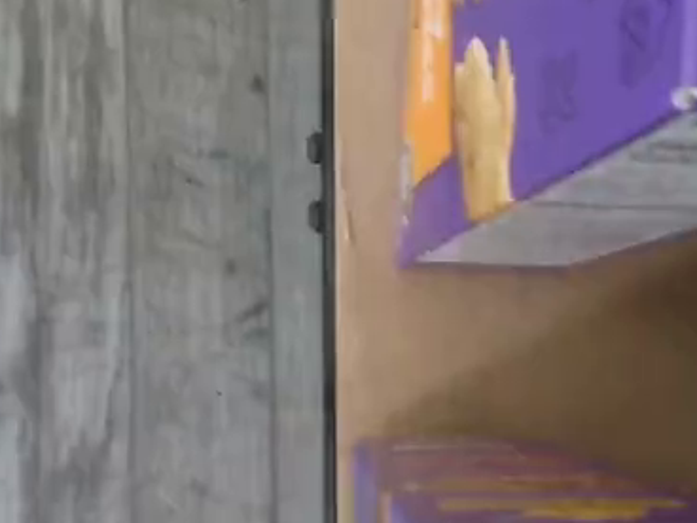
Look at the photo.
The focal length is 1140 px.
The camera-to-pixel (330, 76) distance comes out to 344 millimeters.
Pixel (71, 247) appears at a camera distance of 379 millimeters.
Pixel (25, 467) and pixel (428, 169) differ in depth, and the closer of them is pixel (428, 169).
